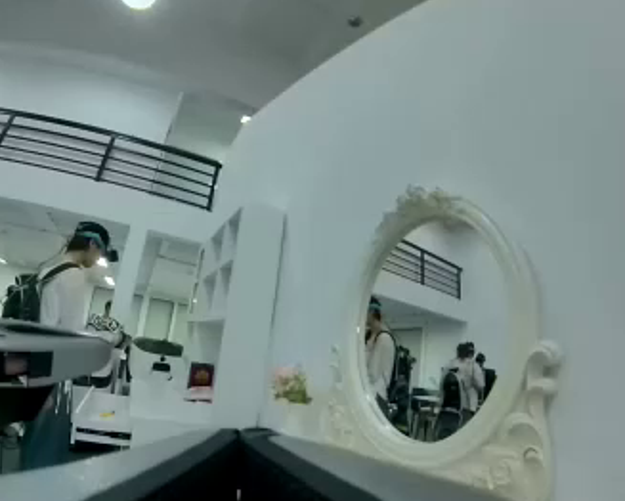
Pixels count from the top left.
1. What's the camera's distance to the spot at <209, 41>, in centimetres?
approx. 369.2 centimetres
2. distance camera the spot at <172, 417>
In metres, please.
approx. 1.068 metres
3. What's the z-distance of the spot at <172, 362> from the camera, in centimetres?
approx. 218.9 centimetres
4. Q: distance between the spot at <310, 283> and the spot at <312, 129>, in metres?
approx. 0.949 metres
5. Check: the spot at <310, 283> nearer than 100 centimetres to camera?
no
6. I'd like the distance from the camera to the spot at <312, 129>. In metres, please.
approx. 1.662 metres
